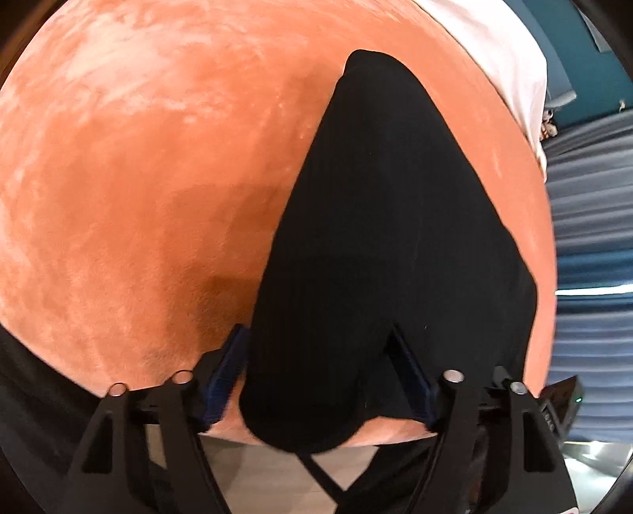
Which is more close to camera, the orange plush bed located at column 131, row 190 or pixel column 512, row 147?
The orange plush bed located at column 131, row 190 is the nearer one.
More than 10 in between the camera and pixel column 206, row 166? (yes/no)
No.
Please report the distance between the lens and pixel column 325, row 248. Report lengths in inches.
Approximately 3.8 in.
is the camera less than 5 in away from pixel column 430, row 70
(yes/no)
No.
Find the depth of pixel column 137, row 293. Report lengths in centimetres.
Around 9.4 cm.
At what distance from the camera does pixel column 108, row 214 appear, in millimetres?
Roughly 87 mm from the viewpoint.
